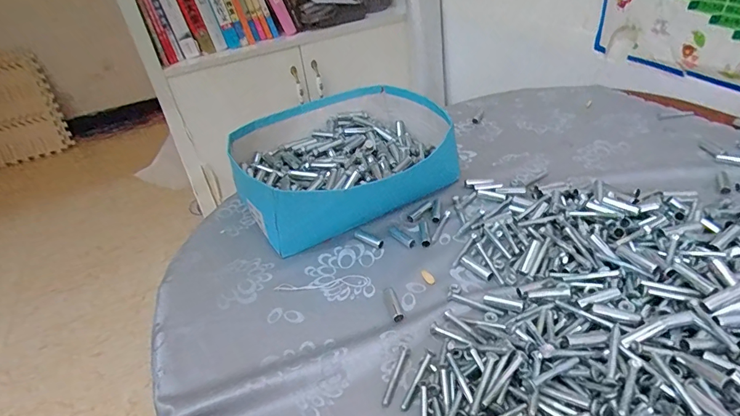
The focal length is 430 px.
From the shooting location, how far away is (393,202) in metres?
0.558

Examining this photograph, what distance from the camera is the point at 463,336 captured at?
407 millimetres

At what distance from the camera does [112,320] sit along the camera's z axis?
142.0 centimetres

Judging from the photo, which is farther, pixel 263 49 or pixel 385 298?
pixel 263 49

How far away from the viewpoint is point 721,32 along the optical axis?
2.162ft

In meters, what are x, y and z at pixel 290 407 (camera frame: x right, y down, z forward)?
(-0.068, 0.172, 0.367)

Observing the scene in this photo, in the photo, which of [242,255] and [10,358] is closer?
[242,255]

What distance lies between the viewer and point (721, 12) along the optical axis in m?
0.647

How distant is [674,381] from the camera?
0.321m

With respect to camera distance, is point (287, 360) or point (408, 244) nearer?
point (287, 360)

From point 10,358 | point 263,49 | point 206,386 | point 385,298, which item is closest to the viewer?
point 206,386

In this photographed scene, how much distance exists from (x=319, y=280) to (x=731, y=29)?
0.717 metres

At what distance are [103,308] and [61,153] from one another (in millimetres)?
1357

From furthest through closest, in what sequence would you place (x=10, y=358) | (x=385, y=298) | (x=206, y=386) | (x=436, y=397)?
1. (x=10, y=358)
2. (x=385, y=298)
3. (x=206, y=386)
4. (x=436, y=397)

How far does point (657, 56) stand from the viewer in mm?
757

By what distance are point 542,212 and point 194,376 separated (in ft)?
1.386

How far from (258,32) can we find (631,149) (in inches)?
40.11

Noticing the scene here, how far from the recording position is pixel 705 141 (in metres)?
0.628

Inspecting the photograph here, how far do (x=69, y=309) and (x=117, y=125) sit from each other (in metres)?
1.367

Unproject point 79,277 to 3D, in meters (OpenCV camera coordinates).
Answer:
(-1.096, 0.261, 1.613)

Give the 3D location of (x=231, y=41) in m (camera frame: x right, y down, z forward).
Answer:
(-0.395, -0.474, 1.216)

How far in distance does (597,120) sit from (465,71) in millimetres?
647

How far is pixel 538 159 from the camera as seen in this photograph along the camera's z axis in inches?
25.14
